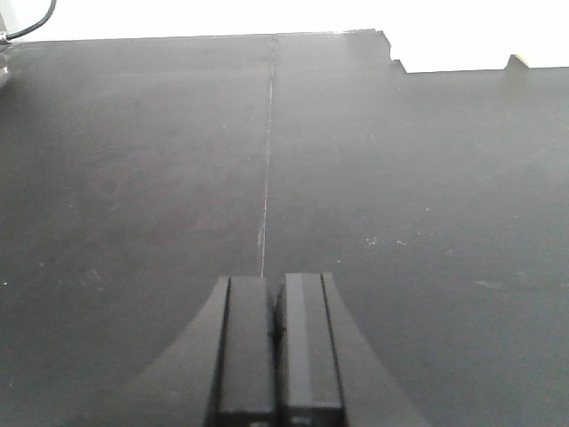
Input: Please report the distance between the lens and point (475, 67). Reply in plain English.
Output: It's roughly 57.8 cm from the lens.
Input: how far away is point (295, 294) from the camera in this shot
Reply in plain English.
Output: 10.3 cm from the camera.
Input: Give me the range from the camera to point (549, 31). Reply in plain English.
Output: About 53.9 cm from the camera.
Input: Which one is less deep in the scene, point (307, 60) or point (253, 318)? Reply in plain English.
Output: Should be point (253, 318).
